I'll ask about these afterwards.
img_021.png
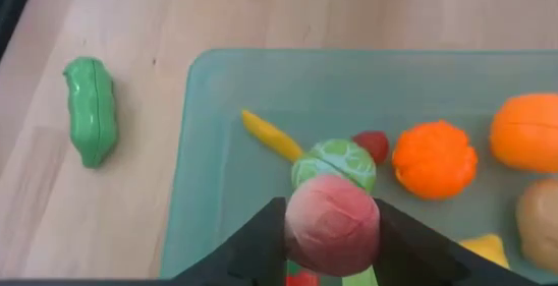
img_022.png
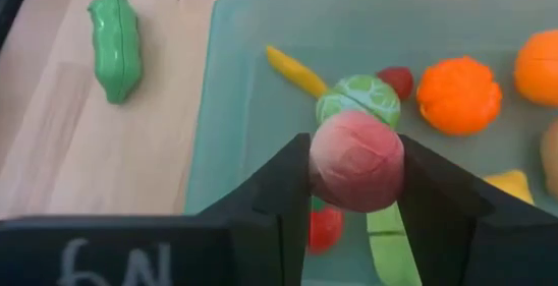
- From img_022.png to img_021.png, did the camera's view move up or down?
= up
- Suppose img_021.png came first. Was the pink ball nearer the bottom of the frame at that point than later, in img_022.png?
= yes
